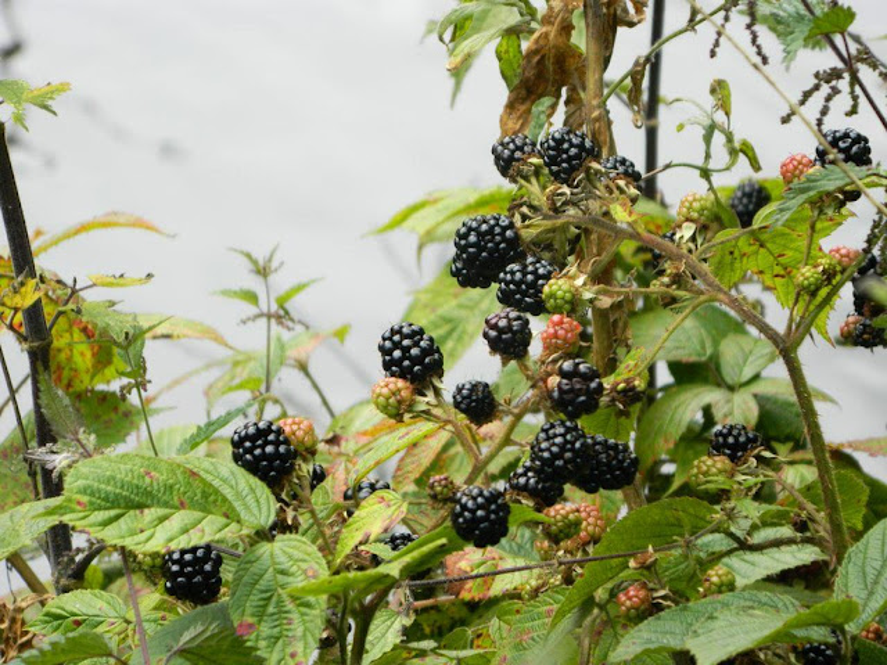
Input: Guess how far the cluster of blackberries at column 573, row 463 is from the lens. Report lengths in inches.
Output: around 18.9 inches
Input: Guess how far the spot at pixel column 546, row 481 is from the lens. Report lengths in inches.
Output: around 19.1 inches
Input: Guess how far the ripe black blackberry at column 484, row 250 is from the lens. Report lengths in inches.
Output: around 20.3 inches
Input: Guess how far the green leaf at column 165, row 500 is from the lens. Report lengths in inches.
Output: around 18.0 inches
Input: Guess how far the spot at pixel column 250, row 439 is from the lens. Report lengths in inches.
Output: around 18.6 inches
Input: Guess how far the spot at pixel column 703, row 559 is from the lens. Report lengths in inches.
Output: around 20.8 inches
